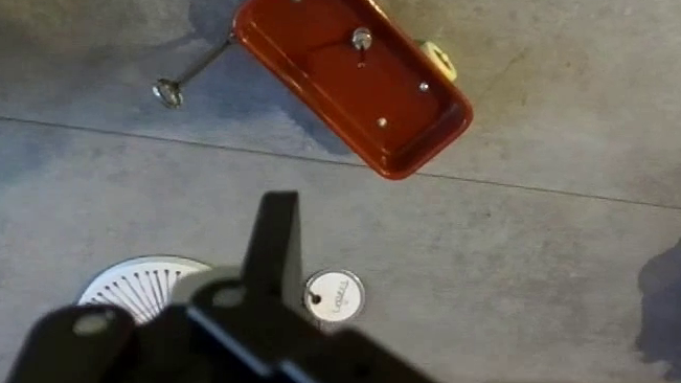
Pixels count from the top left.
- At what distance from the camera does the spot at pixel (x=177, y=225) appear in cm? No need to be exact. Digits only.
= 39
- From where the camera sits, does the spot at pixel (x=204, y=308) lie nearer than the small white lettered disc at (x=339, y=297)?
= yes
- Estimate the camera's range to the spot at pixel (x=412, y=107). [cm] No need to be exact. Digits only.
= 33
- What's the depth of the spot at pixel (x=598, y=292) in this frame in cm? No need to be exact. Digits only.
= 41
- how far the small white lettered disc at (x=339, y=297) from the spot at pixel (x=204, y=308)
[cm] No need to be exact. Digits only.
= 30
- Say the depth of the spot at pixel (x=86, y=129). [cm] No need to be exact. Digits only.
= 37
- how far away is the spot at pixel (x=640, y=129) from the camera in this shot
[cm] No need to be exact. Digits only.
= 36
